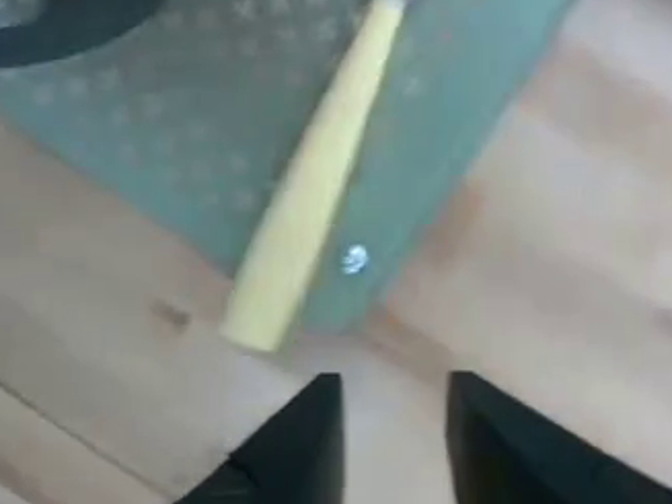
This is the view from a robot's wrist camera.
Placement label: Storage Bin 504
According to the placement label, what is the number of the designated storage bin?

Storage Bin 504

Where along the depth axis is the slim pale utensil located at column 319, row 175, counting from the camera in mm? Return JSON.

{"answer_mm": 197}

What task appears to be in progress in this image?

A gripper appears to be positioned near a pale yellow, tapered handle, possibly in order to pick it up.

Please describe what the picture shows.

The picture shows a pale yellow, tapered handle lying across a patterned green mat on a light wooden surface, with part of a dark object at the upper left and dark gripper fingers at the bottom edge.

